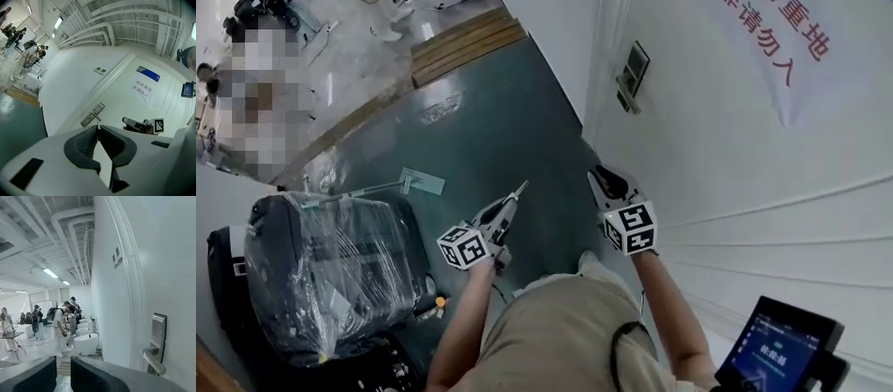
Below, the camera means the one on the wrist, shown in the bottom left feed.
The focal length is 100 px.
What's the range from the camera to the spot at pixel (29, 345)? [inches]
The spot at pixel (29, 345) sits about 114 inches away.
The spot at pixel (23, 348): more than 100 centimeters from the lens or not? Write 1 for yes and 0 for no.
1
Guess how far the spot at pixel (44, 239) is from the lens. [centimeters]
Close to 154 centimeters.
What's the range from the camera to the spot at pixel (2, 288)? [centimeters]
282 centimeters, roughly.
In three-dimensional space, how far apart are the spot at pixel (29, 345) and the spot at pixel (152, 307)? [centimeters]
They're about 406 centimeters apart.
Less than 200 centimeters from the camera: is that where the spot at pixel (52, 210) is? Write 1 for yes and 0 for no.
1
